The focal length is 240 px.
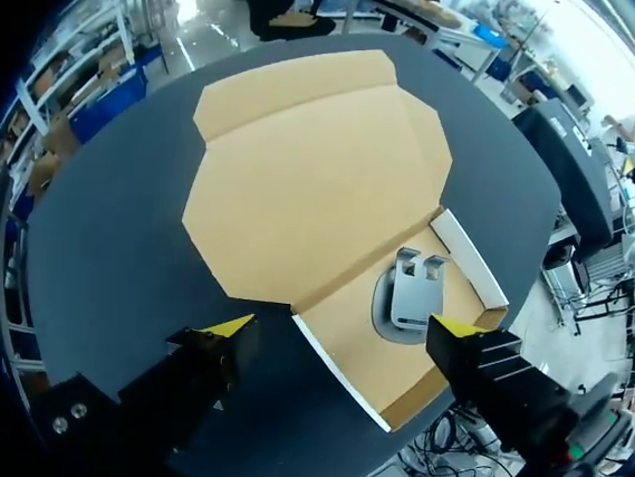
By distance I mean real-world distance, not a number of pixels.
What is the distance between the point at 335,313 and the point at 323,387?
3.08 inches

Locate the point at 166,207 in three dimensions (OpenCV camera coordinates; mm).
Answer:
(-190, -38, 249)

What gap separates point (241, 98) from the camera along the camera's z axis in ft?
0.454

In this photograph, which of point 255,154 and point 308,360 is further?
point 308,360

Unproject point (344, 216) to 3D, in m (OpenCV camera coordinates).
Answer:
(0.022, -0.018, 0.193)

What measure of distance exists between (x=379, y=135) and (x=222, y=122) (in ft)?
0.442

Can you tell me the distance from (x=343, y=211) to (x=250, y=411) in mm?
217

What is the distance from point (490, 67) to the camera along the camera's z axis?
2053mm

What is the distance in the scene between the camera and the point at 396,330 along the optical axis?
22.3 centimetres

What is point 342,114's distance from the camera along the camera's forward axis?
0.579 ft

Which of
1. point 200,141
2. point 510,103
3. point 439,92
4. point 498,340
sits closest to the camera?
point 498,340

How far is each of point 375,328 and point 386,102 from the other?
227mm

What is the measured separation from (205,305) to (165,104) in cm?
36.5

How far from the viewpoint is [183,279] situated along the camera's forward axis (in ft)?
0.733

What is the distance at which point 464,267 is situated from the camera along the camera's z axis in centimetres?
24.3

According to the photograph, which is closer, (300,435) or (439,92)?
(300,435)

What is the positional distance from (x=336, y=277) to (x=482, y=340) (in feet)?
0.478

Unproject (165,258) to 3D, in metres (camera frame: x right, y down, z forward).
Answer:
(-0.175, 0.023, 0.228)

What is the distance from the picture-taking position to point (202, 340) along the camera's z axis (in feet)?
0.248

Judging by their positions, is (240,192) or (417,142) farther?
(417,142)

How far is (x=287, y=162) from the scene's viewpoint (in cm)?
16.6

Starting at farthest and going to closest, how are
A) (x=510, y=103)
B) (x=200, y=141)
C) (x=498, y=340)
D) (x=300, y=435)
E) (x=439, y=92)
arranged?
1. (x=510, y=103)
2. (x=439, y=92)
3. (x=200, y=141)
4. (x=300, y=435)
5. (x=498, y=340)

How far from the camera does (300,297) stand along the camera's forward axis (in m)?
0.190
